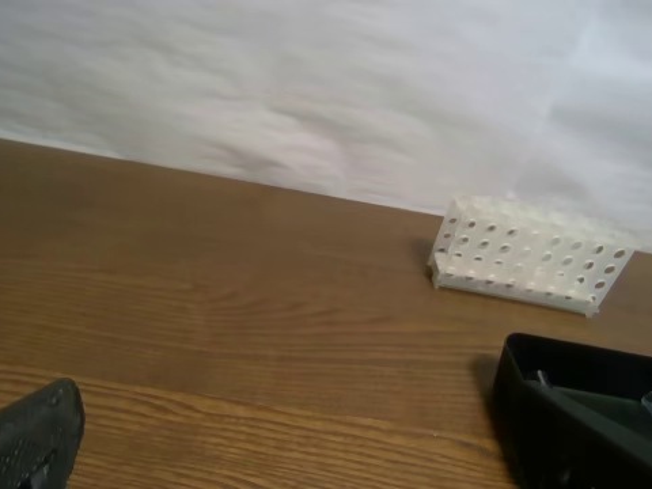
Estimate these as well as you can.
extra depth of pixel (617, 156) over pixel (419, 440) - 31.2 centimeters.
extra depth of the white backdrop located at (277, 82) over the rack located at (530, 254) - 9.1 centimeters.
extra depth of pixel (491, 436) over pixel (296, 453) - 4.6 centimeters.
